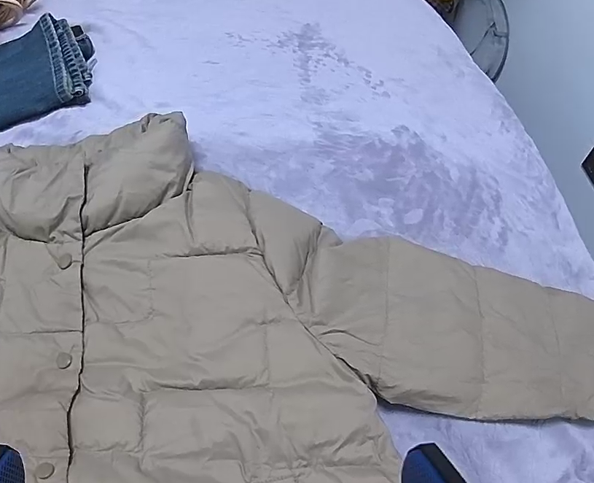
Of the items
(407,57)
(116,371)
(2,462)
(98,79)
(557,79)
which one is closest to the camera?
(2,462)

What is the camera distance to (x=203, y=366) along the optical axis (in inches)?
13.46

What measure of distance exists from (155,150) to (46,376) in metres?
0.232

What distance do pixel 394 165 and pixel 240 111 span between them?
208 millimetres

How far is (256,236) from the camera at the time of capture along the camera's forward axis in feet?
1.360

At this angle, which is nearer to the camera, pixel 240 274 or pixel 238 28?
pixel 240 274

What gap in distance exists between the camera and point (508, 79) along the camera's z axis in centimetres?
154.9

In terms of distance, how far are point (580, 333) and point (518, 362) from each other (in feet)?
0.357

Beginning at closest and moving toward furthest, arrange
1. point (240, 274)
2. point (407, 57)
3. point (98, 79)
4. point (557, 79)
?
point (240, 274), point (98, 79), point (407, 57), point (557, 79)

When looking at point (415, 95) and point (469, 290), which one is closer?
point (469, 290)

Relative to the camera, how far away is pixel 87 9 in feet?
2.430

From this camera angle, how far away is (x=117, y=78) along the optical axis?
59.9 cm

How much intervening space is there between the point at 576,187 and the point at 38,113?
1489 millimetres

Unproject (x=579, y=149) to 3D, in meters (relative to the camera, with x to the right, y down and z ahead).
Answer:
(0.946, -0.343, 1.262)

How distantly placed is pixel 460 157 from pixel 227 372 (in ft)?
1.355

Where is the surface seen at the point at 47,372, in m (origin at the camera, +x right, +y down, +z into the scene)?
(-0.206, 0.105, 0.319)

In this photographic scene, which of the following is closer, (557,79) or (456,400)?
(456,400)

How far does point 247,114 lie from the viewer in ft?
1.858

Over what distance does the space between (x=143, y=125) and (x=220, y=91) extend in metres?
0.182

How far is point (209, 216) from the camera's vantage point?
41.2cm

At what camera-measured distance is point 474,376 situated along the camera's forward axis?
1.210 ft

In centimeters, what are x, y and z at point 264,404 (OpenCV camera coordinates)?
(-2.2, 12.3, 32.5)

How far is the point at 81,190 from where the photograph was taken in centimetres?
39.8
